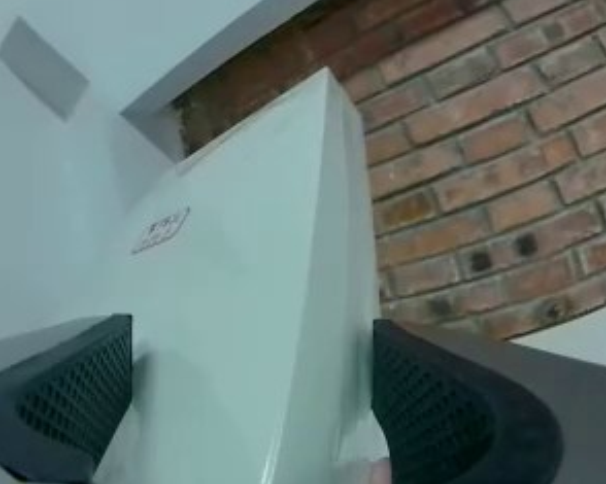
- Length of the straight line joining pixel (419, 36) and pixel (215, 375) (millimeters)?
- 565 mm
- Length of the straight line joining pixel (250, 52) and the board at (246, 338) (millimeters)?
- 635 mm
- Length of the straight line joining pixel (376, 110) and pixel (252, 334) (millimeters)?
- 501 mm
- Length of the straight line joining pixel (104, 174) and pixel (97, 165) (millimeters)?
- 29 mm
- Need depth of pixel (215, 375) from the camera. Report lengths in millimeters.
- 86 mm
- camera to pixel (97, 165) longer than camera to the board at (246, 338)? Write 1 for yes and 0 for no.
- 1
